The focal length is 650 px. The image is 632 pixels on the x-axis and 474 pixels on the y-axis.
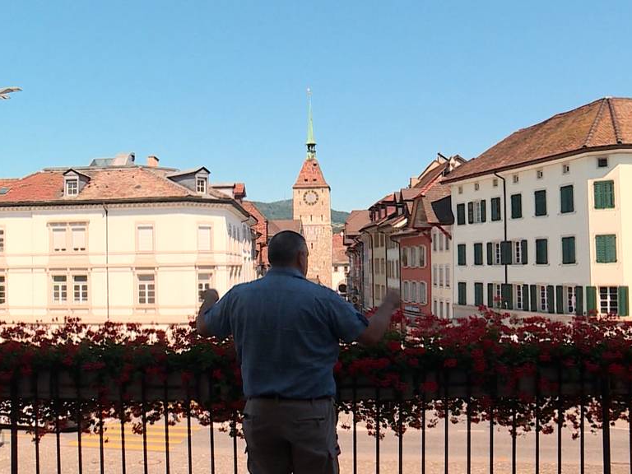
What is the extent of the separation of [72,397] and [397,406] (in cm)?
236

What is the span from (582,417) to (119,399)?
3.30 m

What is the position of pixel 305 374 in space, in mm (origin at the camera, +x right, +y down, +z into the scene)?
(-54, 714, 3383)

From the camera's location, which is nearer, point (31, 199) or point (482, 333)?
point (482, 333)

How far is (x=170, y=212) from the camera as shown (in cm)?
3540

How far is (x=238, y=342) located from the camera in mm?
3602

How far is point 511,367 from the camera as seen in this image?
15.0 feet

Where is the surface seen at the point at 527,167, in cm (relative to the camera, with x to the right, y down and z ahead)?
(1143, -377, 3571)

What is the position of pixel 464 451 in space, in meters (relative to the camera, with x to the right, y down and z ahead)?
(3.80, 5.49, 16.85)

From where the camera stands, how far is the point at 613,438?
19.3 m

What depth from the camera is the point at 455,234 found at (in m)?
42.4

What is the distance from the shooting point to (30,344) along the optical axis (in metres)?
4.83

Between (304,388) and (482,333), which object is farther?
(482,333)

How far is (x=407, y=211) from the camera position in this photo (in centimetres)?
4803

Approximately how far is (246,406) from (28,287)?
36.0m

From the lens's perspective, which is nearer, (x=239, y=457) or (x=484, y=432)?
(x=239, y=457)

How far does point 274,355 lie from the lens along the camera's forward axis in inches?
133

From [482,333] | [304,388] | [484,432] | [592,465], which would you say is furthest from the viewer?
[484,432]

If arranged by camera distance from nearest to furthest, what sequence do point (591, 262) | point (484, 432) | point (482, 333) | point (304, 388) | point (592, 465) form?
point (304, 388)
point (482, 333)
point (592, 465)
point (484, 432)
point (591, 262)

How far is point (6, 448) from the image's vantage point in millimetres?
18361

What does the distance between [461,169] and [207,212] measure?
18.0 meters

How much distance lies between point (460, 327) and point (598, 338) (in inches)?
38.4

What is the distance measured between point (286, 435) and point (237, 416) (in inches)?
50.0
